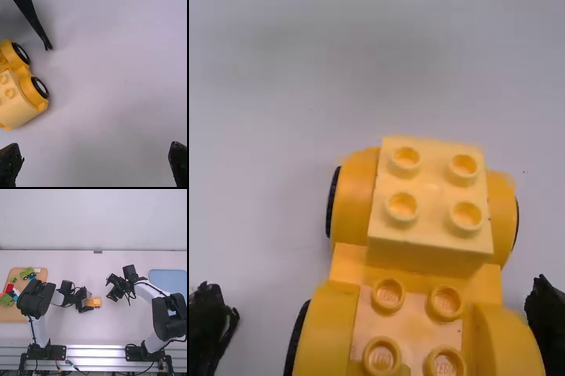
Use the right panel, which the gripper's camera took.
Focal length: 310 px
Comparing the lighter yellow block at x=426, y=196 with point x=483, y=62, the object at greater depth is point x=483, y=62.
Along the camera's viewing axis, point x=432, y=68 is 18.4 centimeters out.
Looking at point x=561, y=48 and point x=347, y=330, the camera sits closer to point x=347, y=330.
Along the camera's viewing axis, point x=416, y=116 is 15.8 centimeters out.
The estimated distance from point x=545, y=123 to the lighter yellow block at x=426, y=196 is 11.6 centimeters.
